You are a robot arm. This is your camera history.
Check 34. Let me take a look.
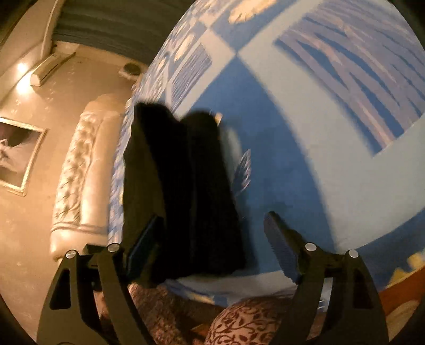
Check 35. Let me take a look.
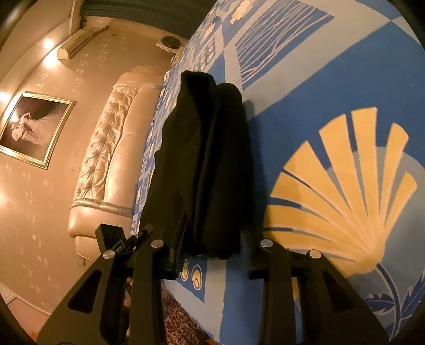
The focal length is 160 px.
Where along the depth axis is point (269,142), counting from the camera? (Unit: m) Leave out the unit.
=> 0.13
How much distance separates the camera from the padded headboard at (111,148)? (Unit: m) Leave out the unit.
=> 1.19
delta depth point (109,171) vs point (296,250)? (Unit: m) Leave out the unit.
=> 1.03
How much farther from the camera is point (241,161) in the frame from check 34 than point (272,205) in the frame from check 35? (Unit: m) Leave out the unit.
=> 0.04
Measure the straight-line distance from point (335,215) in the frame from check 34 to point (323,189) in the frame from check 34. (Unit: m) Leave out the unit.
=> 0.02
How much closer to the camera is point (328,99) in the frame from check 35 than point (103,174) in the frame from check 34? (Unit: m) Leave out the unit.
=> 1.13
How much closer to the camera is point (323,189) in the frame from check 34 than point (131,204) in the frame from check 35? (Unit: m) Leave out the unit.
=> 1.00
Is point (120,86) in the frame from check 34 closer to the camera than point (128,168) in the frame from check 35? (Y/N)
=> N
